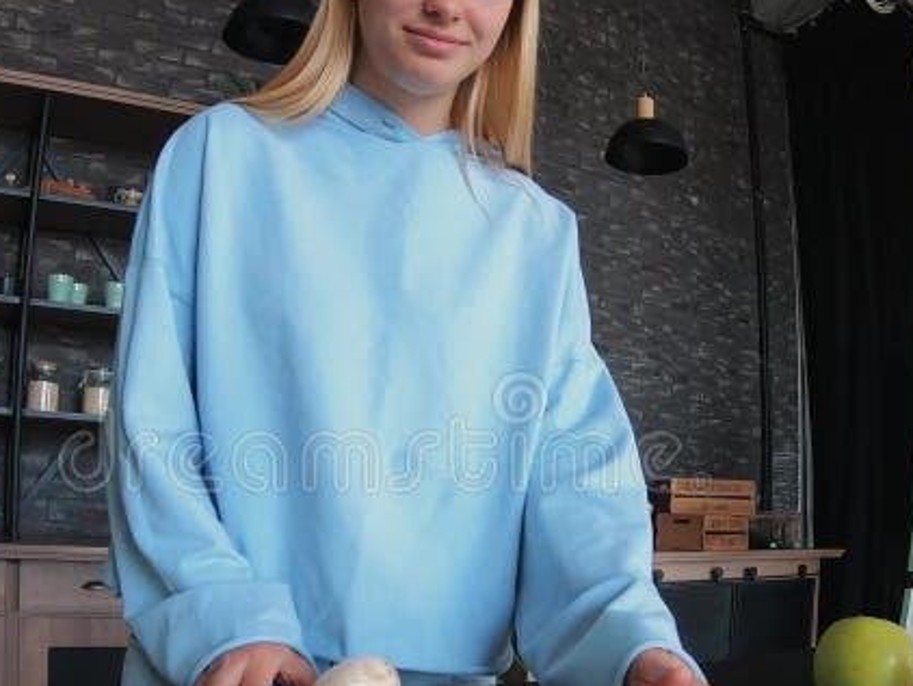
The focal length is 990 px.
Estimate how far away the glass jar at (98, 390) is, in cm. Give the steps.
Endpoints: (99, 367), (94, 418)
Real size ≈ 22.4 cm
Size in pixels = √((99 − 94)² + (418 − 367)²) = 51 px
Distance = focal length × real size ÷ size in pixels = 990 × 22.4 ÷ 51 = 434.8 cm
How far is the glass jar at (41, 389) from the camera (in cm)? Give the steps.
Endpoints: (43, 359), (43, 412)
Real size ≈ 22.1 cm
Size in pixels = 412 − 359 = 53 px
Distance = focal length × real size ÷ size in pixels = 990 × 22.1 ÷ 53 = 412.8 cm
